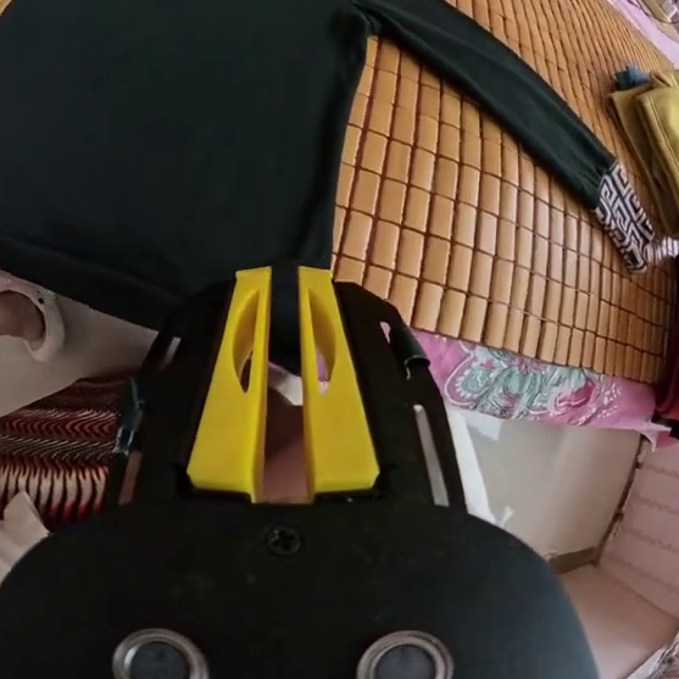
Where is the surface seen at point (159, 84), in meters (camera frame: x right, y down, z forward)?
(-0.153, -0.217, 0.210)

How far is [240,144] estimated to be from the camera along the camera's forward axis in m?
0.235

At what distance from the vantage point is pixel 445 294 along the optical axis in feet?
0.952

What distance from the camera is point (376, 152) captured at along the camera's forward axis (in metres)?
0.269

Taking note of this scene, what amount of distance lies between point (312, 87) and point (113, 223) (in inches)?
8.29

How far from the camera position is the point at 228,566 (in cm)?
4.6

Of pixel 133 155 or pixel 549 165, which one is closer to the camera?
pixel 133 155

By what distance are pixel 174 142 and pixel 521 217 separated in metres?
0.334

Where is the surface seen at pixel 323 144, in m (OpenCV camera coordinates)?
(-0.009, -0.160, 0.251)

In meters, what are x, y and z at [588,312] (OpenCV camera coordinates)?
(0.288, -0.017, 0.341)

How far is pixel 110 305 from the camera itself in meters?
0.230

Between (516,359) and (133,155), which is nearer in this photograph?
(133,155)

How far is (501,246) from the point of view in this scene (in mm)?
301

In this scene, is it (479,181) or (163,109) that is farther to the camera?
(479,181)

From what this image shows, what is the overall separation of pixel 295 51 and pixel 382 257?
212 millimetres

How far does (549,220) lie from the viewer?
0.320 metres

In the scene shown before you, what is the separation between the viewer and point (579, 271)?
33.3cm

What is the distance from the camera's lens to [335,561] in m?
0.049

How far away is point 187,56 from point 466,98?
0.942ft

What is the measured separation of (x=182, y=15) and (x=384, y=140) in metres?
0.244

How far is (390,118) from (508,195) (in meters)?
0.141
